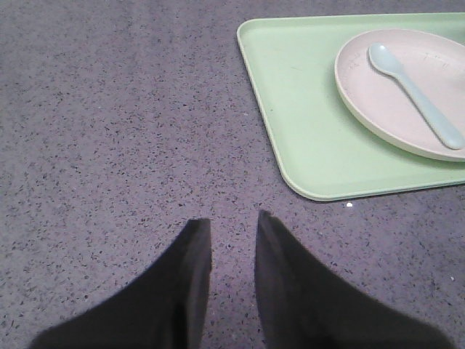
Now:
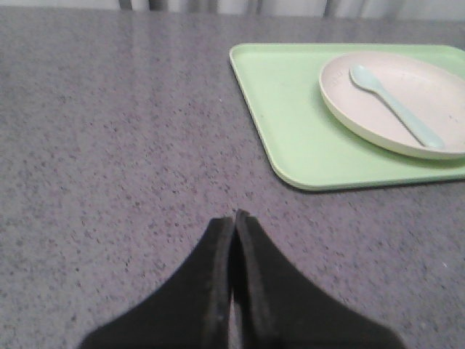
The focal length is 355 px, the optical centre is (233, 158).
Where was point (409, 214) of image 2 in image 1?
[423, 225]
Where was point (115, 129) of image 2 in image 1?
[117, 131]
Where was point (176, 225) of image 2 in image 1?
hidden
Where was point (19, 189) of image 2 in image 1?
[22, 207]
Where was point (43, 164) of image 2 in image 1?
[44, 177]
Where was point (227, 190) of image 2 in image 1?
[234, 201]
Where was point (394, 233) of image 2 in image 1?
[406, 247]
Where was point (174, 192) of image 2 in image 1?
[180, 205]
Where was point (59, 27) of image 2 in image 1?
[51, 2]
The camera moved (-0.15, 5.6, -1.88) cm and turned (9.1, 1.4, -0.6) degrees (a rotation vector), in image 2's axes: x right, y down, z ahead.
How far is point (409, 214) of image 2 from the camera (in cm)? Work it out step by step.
Same point in image 1: (423, 225)
Lens distortion: small
Without the rotation = (423, 225) rotated by (-9.1, -1.4, 0.6) degrees = (419, 286)
Disparity in y = 286 − 214 = 72 px
Pixels from centre = 286 − 158 = 128 px
Depth = (focal length × move down − pixels from centre × move ahead) ÷ disparity = (355 × 5.6 − 128 × (-1.88)) ÷ 72 = (1988 − (-240.64)) ÷ 72 = 2228.64 ÷ 72 = 31.0 cm
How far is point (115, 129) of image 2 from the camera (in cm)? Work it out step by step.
Same point in image 1: (117, 131)
Lens distortion: small
Without the rotation = (117, 131) rotated by (-9.1, -1.4, 0.6) degrees = (107, 186)
Disparity in y = 186 − 129 = 57 px
Pixels from centre = 186 − 158 = 28 px
Depth = (focal length × move down − pixels from centre × move ahead) ÷ disparity = (355 × 5.6 − 28 × (-1.88)) ÷ 57 = (1988 − (-52.64)) ÷ 57 = 2040.64 ÷ 57 = 35.8 cm
